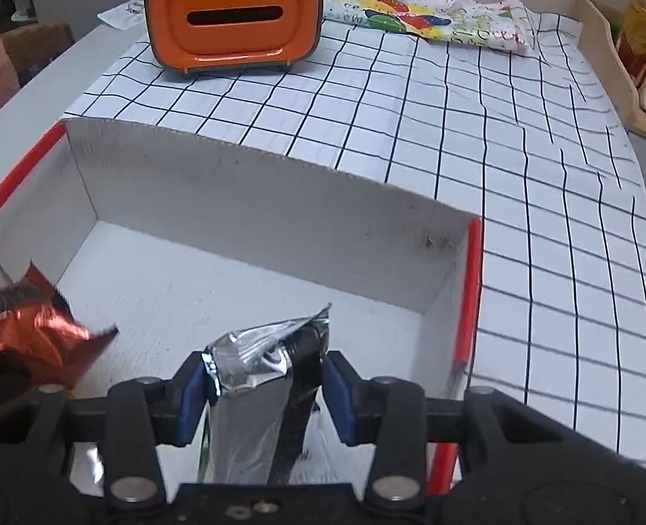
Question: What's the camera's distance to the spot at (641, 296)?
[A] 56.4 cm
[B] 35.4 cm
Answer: [B] 35.4 cm

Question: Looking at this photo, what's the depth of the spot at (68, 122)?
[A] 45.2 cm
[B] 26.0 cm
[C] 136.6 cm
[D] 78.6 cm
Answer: [B] 26.0 cm

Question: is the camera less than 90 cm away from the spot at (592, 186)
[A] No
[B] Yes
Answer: [B] Yes

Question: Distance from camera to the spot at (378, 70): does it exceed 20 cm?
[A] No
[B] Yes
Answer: [B] Yes

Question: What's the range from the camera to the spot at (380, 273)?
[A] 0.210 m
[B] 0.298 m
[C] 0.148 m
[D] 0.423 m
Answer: [B] 0.298 m

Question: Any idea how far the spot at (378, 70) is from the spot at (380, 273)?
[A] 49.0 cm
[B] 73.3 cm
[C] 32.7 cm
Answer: [C] 32.7 cm

